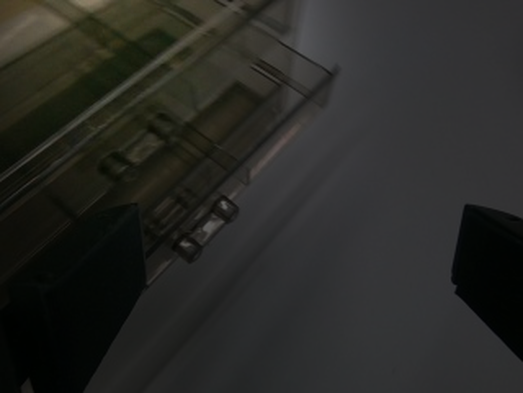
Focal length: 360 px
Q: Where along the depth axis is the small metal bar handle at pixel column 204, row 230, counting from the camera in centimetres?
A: The camera is 16.3 centimeters from the small metal bar handle at pixel column 204, row 230.
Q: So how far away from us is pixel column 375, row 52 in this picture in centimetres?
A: It's roughly 29.8 centimeters from the lens.
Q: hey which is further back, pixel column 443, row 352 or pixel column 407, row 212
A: Pixel column 407, row 212, it's more distant.
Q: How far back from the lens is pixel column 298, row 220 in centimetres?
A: It's roughly 23.0 centimeters from the lens.
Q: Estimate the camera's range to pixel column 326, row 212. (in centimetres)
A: 23.3 centimeters from the camera.
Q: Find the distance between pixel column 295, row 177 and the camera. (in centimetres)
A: Depth: 24.4 centimeters.
